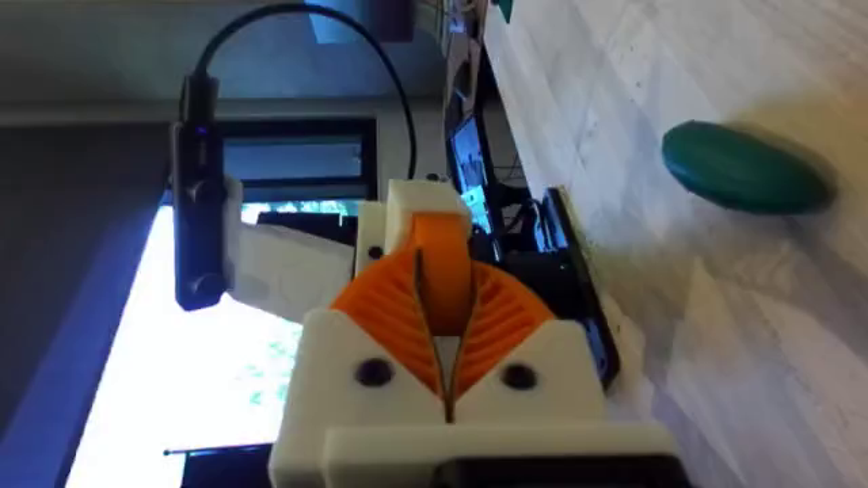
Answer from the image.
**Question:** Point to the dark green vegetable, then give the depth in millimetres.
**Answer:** x=746, y=167, 202mm

